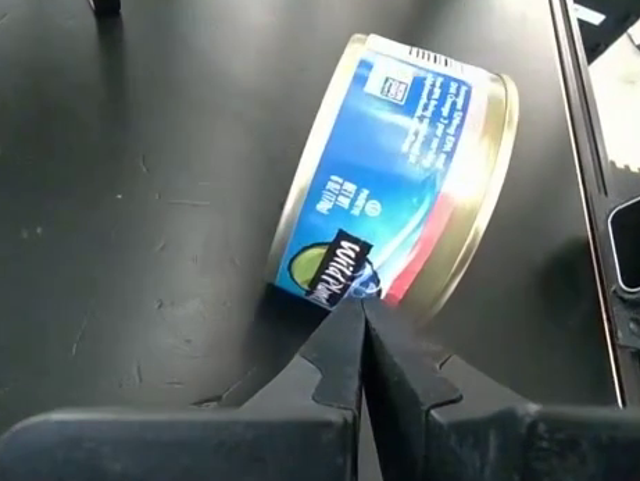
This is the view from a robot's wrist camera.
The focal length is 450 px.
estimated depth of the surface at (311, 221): 11cm
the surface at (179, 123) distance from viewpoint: 18cm
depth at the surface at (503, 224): 21cm
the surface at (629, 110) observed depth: 178cm
